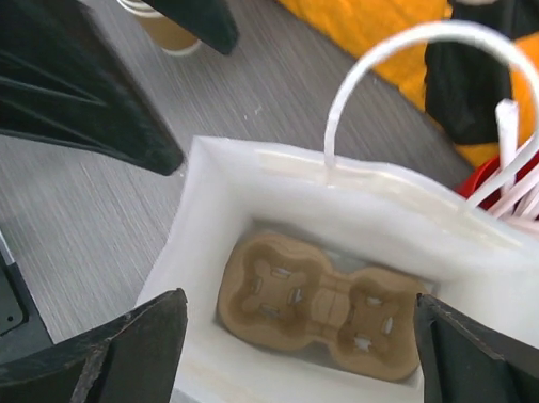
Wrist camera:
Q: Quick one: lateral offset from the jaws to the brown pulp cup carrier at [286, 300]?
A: 1.8 cm to the left
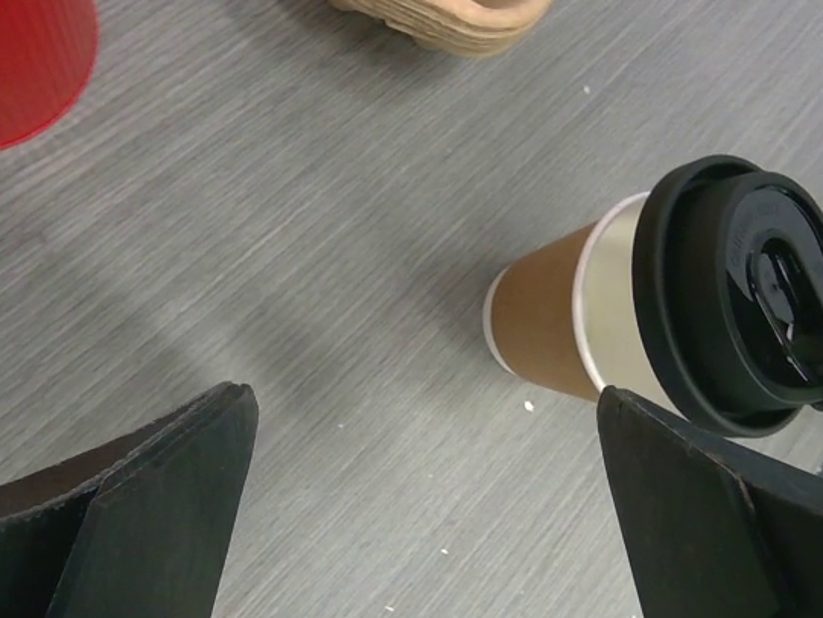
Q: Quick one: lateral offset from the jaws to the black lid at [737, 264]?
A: 8.7 cm to the right
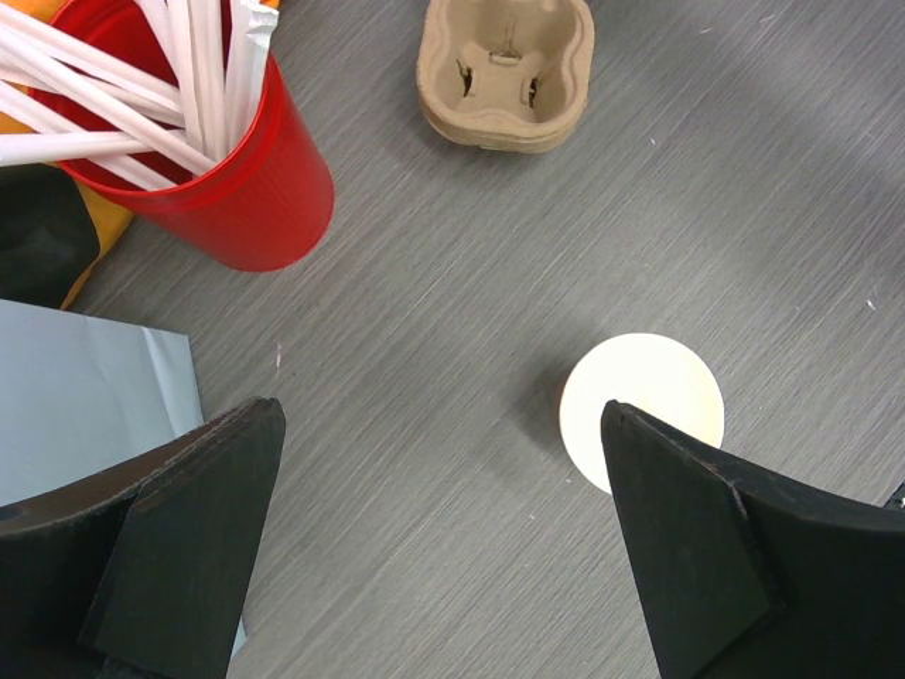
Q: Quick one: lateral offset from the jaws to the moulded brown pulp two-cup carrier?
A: 4.0 cm to the right
